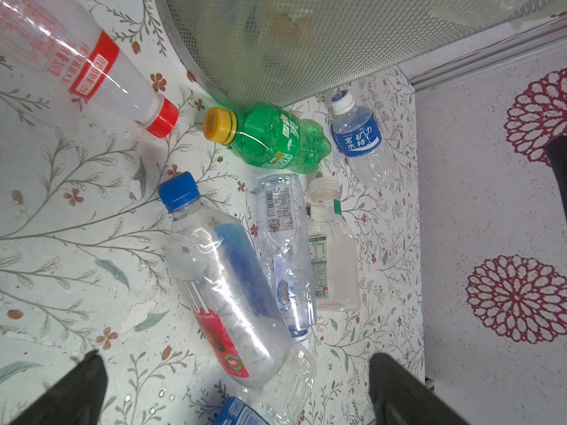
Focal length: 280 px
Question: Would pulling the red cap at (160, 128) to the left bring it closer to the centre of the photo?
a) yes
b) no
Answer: b

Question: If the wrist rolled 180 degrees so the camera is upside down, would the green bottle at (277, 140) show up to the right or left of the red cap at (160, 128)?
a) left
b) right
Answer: a

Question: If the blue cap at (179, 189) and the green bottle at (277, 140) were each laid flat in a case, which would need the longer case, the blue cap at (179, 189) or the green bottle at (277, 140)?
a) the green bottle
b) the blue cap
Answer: a

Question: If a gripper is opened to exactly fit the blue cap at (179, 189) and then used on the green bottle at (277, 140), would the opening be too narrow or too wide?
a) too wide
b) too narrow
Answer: b

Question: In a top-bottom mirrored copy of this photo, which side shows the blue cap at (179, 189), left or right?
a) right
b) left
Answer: b

